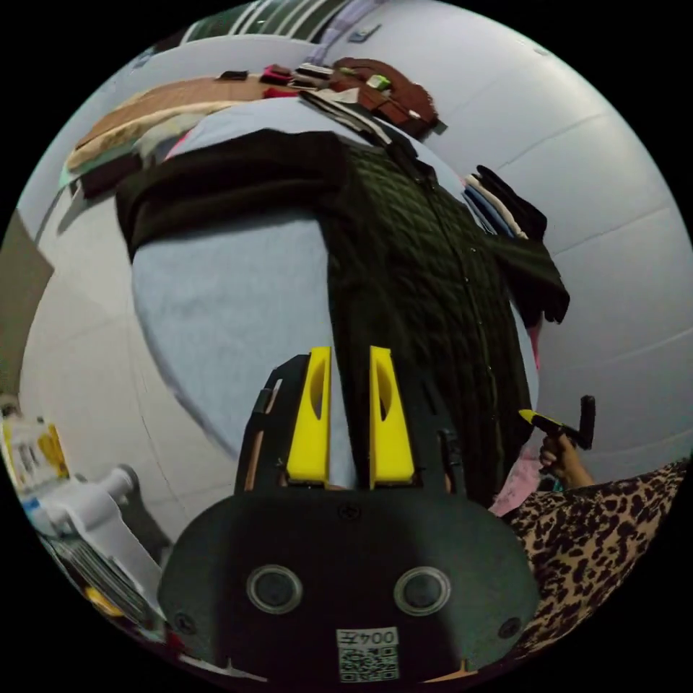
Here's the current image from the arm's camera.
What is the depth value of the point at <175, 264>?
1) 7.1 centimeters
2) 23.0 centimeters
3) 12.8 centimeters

3

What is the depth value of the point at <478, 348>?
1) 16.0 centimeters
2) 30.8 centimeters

2

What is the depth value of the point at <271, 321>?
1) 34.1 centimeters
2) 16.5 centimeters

2

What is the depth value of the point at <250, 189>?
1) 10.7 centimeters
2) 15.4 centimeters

2

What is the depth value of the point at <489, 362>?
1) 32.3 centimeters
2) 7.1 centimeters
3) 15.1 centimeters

1

